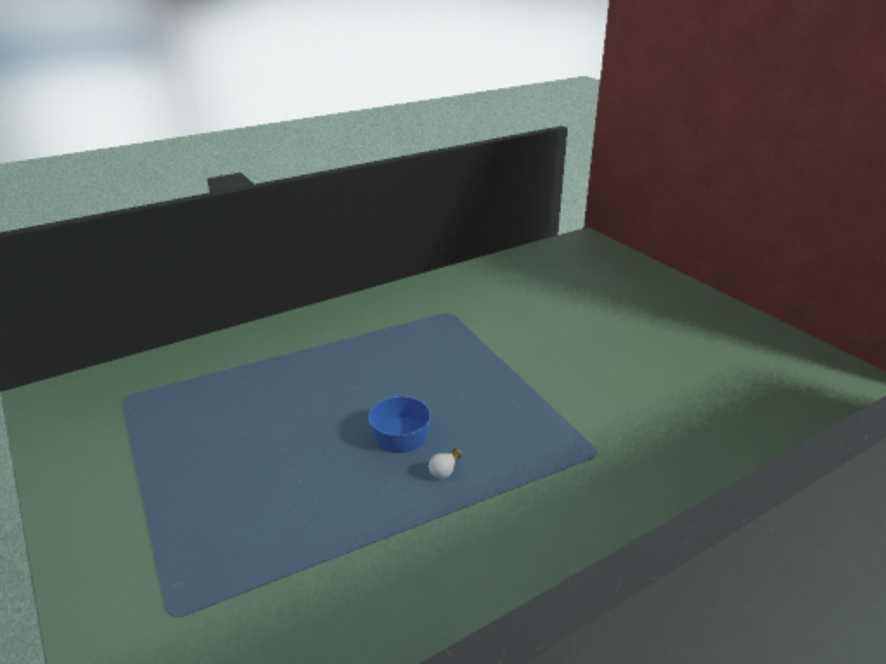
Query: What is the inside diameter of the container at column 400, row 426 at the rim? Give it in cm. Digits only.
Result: 8
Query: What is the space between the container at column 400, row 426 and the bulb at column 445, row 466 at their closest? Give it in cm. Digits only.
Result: 4
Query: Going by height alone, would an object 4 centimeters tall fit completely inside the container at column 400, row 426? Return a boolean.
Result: False
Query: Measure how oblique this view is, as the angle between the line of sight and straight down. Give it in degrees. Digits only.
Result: 59
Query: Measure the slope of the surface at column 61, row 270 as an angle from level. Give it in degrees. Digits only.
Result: 90
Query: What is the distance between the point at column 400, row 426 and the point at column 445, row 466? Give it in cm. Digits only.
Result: 12
